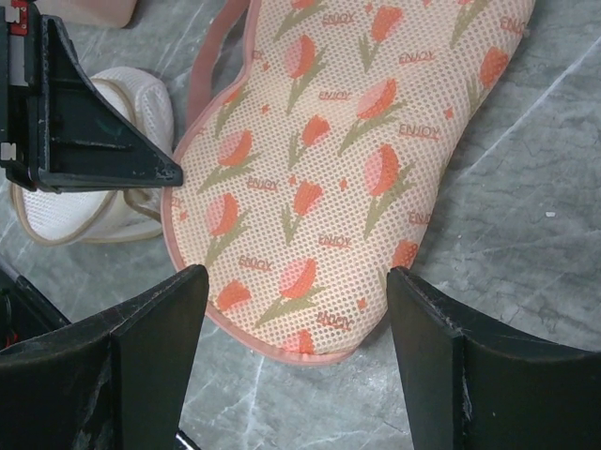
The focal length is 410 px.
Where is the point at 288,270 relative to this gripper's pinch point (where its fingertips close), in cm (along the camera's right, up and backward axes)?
(-0.6, -1.0, -10.2)

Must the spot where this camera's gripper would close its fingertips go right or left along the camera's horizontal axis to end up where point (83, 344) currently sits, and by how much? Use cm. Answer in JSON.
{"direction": "left", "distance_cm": 3.9}

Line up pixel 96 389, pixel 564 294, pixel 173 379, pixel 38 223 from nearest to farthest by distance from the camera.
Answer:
pixel 96 389, pixel 173 379, pixel 564 294, pixel 38 223

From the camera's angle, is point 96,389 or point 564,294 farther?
point 564,294

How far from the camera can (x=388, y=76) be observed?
24.2cm

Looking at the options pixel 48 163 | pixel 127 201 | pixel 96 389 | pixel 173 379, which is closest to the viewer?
pixel 96 389

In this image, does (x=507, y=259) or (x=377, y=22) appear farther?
(x=377, y=22)

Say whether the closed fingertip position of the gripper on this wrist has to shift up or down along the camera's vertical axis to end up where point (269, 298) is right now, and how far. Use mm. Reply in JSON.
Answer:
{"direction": "down", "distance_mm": 28}

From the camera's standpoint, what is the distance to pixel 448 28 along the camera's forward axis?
228mm

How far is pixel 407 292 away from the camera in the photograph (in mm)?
115

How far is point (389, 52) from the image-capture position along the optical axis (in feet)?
0.80

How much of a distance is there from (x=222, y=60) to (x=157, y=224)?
6.04 inches

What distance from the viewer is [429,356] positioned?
0.09m

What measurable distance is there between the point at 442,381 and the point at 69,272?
43.5 cm

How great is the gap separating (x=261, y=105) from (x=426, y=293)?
8.38 inches

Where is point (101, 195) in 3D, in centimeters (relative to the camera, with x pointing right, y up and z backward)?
(-16.6, 2.5, -34.3)

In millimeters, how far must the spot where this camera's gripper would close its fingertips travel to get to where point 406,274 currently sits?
41

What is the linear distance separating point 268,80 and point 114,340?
23.9cm

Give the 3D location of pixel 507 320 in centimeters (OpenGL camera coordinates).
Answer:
(11.2, -5.2, -21.7)

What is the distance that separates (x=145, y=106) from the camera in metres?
0.36

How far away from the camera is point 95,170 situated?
25.7 centimetres

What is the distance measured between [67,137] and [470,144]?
0.24 metres

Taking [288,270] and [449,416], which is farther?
[288,270]

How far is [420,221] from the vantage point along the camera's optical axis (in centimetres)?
23.1

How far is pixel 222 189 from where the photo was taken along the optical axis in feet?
0.93

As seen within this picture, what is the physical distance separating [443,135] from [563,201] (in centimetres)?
7.2

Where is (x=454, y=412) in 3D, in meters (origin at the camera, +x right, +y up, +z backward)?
(0.030, -0.037, -0.078)
